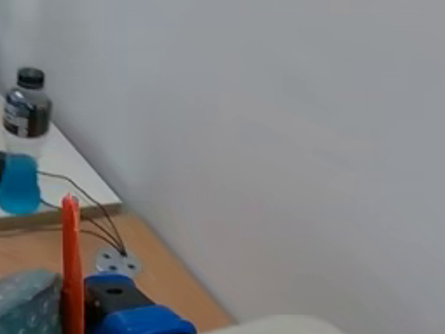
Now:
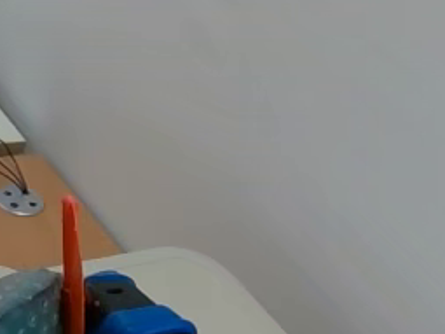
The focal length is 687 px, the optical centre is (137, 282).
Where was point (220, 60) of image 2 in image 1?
[329, 115]
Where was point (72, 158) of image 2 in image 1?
[170, 218]
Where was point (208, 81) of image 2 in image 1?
[316, 137]
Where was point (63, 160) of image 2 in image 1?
[160, 220]
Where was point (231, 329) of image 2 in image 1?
out of view
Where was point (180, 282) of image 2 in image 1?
out of view
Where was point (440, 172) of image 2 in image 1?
out of view
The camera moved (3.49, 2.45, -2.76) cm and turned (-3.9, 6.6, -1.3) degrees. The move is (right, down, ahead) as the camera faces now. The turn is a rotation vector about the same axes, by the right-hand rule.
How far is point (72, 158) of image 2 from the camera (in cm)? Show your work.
Same point in image 1: (170, 218)
Lens distortion: small
With the camera's turn undone = (170, 218) rotated by (3.9, -6.6, 1.3) degrees = (93, 170)
Shift in x = 93 − 72 = 21 px
Pixels from centre = 93 − 137 = -44 px
Depth = (focal length × move right − pixels from centre × move ahead) ÷ shift = (687 × 3.49 − (-44) × (-2.76)) ÷ 21 = (2397.63 − 121.44) ÷ 21 = 2276.19 ÷ 21 = 108.4 cm
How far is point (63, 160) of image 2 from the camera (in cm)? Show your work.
Same point in image 1: (160, 220)
Lens distortion: small
With the camera's turn undone = (160, 220) rotated by (3.9, -6.6, 1.3) degrees = (83, 172)
Shift in x = 83 − 63 = 20 px
Pixels from centre = 83 − 137 = -54 px
Depth = (focal length × move right − pixels from centre × move ahead) ÷ shift = (687 × 3.49 − (-54) × (-2.76)) ÷ 20 = (2397.63 − 149.04) ÷ 20 = 2248.59 ÷ 20 = 112.4 cm
